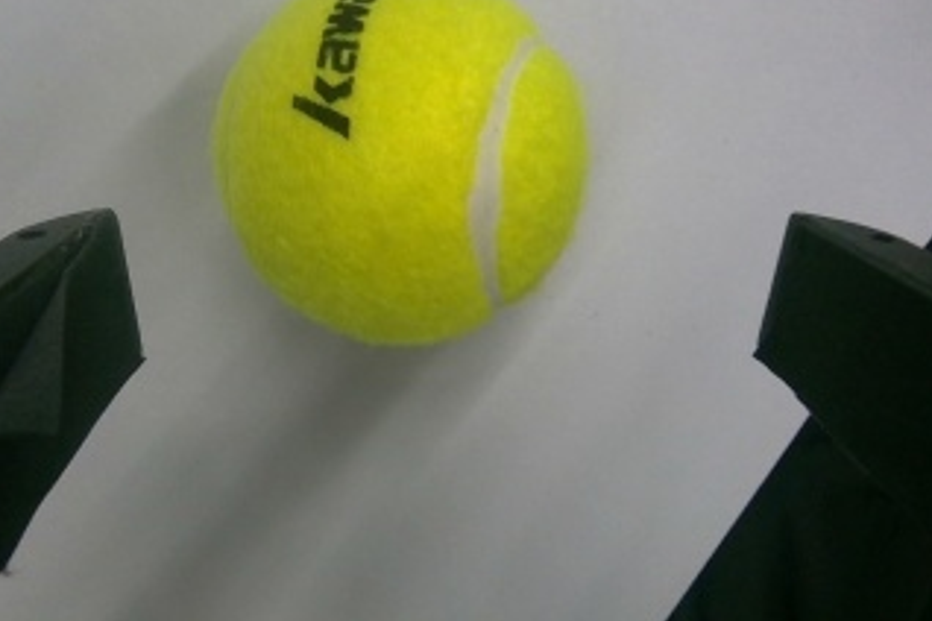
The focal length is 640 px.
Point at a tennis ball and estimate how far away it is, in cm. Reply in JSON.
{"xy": [397, 139], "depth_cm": 8.8}
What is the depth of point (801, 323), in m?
0.084
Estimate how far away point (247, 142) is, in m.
0.096
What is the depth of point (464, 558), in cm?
15.7
